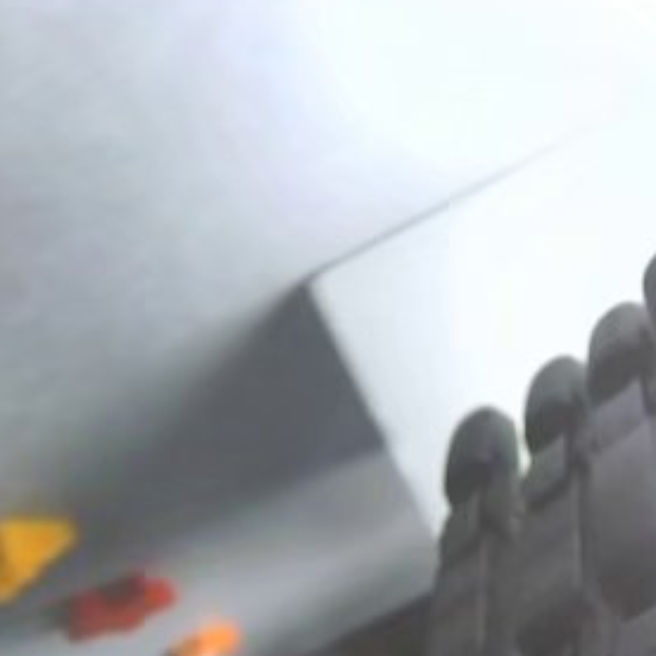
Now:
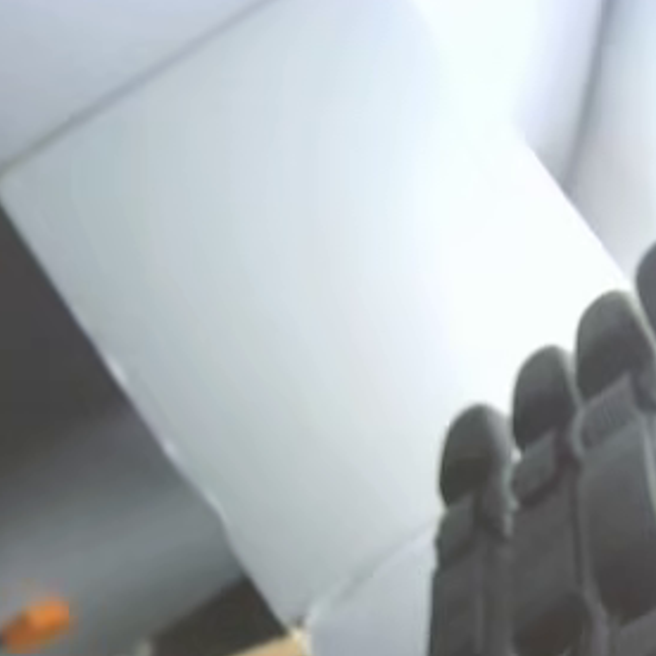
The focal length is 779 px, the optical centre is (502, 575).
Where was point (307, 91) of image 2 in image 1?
[604, 221]
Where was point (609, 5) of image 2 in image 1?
out of view
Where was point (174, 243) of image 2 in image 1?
[469, 351]
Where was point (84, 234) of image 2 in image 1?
[389, 335]
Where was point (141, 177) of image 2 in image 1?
[445, 288]
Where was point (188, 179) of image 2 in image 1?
[488, 294]
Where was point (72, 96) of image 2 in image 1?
[396, 211]
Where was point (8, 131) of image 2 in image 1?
[337, 239]
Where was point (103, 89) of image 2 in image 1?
[421, 206]
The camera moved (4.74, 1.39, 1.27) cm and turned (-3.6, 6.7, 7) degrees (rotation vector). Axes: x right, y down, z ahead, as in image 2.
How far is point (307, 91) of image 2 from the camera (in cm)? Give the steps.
In image 1: (604, 221)
Lens distortion: small
Without the rotation = (604, 221) rotated by (3.6, -6.7, -7) degrees = (466, 158)
Parallax in x = 466 - 307 = 159 px
Pixels from centre = 466 - 502 = -36 px
Depth = (focal length * move right - pixels from centre * move ahead) / parallax = (779 * 4.74 - (-36) * 1.27) / 159 = (3692.46 - (-45.72)) / 159 = 3738.18 / 159 = 23.5 cm
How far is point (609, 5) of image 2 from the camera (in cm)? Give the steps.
In image 1: out of view, so can't triangulate
Depth by eye ≈ 35.7 cm
